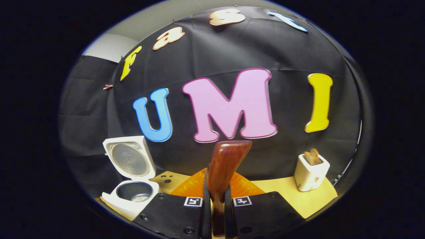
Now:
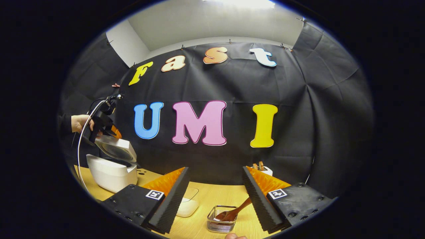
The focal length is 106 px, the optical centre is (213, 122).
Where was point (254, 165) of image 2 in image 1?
[307, 154]
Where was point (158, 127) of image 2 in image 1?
[170, 123]
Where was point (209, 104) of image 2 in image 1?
[242, 75]
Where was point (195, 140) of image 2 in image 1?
[230, 135]
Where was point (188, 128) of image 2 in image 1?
[216, 118]
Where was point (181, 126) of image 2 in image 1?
[203, 117]
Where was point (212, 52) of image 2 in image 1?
[219, 14]
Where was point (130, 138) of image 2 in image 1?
hidden
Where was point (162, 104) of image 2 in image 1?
[166, 90]
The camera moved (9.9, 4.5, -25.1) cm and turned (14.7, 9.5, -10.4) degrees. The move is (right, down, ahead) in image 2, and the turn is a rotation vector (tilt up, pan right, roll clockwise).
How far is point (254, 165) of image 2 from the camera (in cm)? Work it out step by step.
In image 1: (307, 154)
Lens distortion: too large to triangulate
Estimated depth ≈ 58.7 cm
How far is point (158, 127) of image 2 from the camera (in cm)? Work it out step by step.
In image 1: (170, 123)
Lens distortion: too large to triangulate
Estimated depth ≈ 68.2 cm
